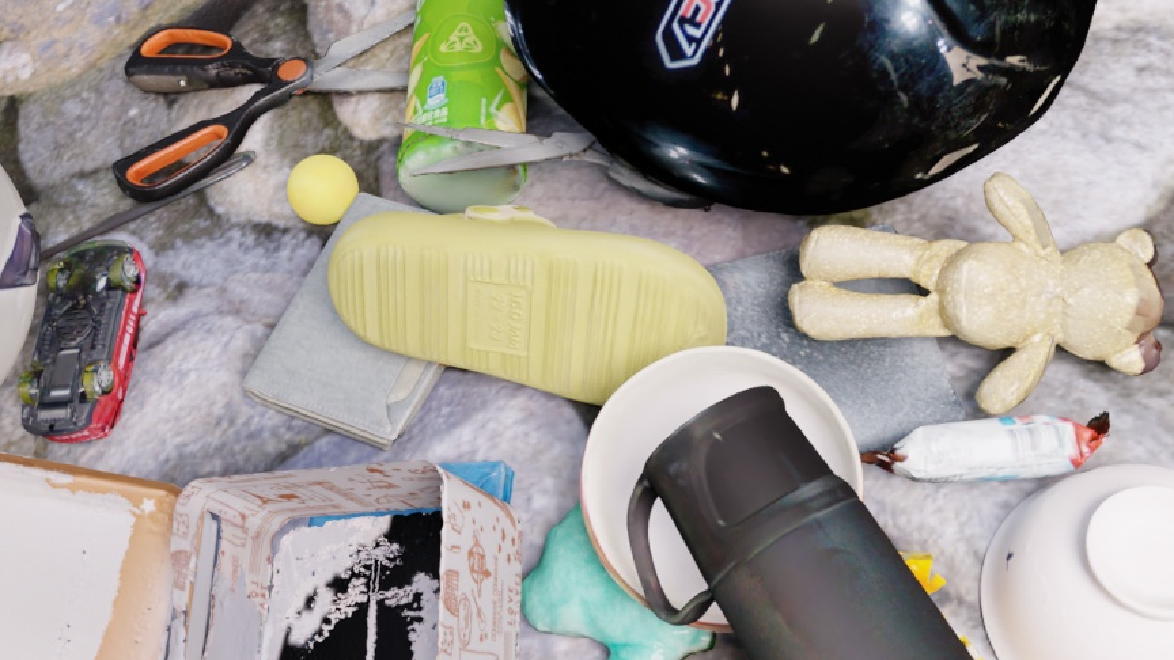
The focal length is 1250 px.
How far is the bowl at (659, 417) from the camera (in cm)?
52.4
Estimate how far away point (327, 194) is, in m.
0.693
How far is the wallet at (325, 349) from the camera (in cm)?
65.7
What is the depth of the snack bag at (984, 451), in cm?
52.3
